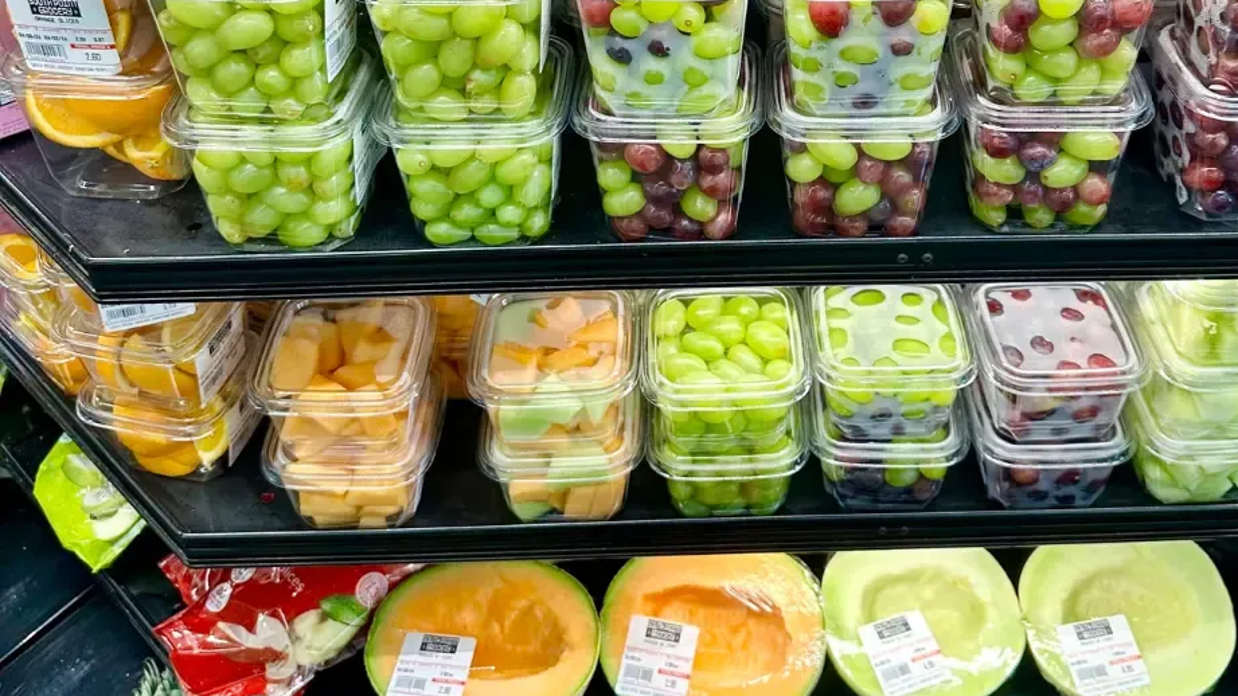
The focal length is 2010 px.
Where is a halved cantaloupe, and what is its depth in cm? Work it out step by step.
Pixel: (506, 649)
Opposite edges: (366, 649), (598, 649)
Size in the image = 598 − 366 = 232 px
True size ≈ 15.0 cm
Depth = focal length × true size ÷ size in the image = 2010 × 15.0 ÷ 232 = 130.0 cm
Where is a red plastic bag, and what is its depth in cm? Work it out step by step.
Pixel: (266, 633)
Opposite edges: (174, 664), (417, 569)
Size in the image = √((417 − 174)² + (664 − 569)²) = 261 px
True size ≈ 17.0 cm
Depth = focal length × true size ÷ size in the image = 2010 × 17.0 ÷ 261 = 130.9 cm
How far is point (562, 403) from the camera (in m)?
1.210
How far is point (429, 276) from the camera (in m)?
1.107
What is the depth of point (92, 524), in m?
1.426
